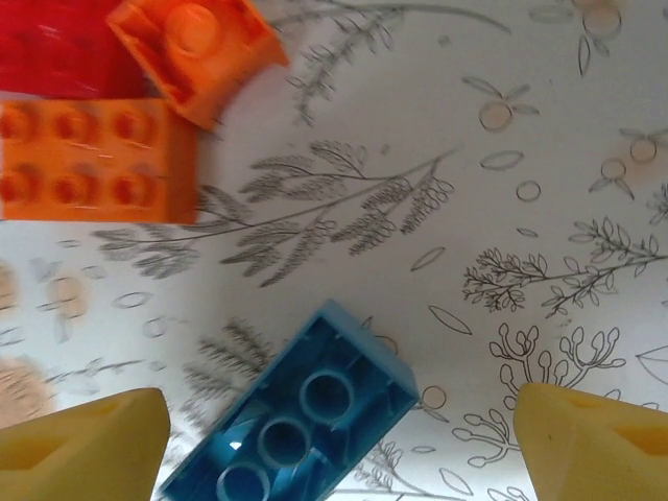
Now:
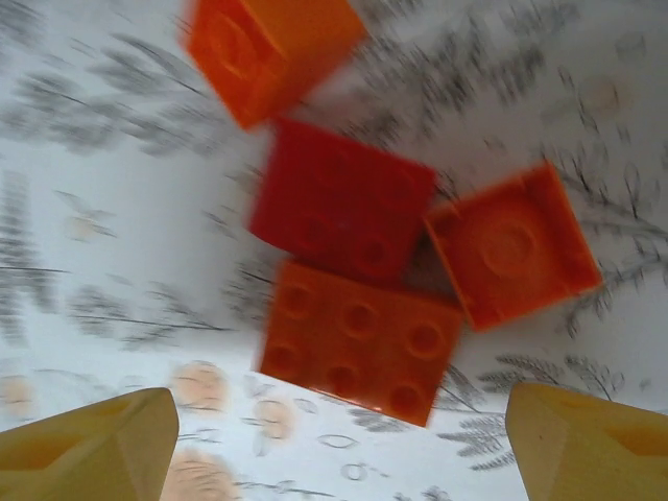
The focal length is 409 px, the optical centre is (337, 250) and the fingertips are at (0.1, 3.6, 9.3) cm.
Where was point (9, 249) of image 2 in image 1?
out of view
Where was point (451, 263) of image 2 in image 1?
[149, 60]
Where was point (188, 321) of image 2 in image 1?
out of view
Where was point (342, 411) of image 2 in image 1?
[128, 266]
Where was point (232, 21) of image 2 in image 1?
out of view
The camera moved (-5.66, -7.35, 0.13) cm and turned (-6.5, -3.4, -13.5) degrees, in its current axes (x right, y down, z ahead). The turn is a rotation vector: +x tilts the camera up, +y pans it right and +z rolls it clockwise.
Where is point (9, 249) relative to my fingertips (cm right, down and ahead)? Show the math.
Same point in image 1: out of view, so can't triangulate
Depth by eye ≈ 14.0 cm
Right of the camera ≈ -11.4 cm
Down from the camera ≈ 0.0 cm
Offset = (right, down, depth) − fingertips = (-11.4, 0.0, 14.0) − (0.1, 3.6, 9.3) = (-11.5, -3.6, 4.7) cm
Between the fingers? no
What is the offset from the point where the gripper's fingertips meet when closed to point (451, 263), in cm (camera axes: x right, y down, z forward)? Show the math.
Same point in image 1: (149, 60)
Lens distortion: small
Without the rotation = (149, 60) rotated by (6.5, 3.4, 13.5) degrees = (223, -33)
Shift in y = -33 − 263 = -296 px
Pixels from centre = -33 − 250 = -283 px
Depth = (focal length × move down − pixels from centre × move ahead) ÷ shift = (409 × (-7.35) − (-283) × 0.13) ÷ (-296) = (-3006.15 − (-36.79)) ÷ (-296) = -2969.36 ÷ (-296) = 10.0 cm
Right of the camera = (x − centre x) × depth ÷ focal length = (451 − 337) × 10.0 ÷ 409 = 2.8 cm
Down from the camera = (y − centre y) × depth ÷ focal length = (263 − 250) × 10.0 ÷ 409 = 0.3 cm
Offset = (right, down, depth) − fingertips = (2.8, 0.3, 10.0) − (0.1, 3.6, 9.3) = (2.7, -3.3, 0.7) cm
Between the fingers? no
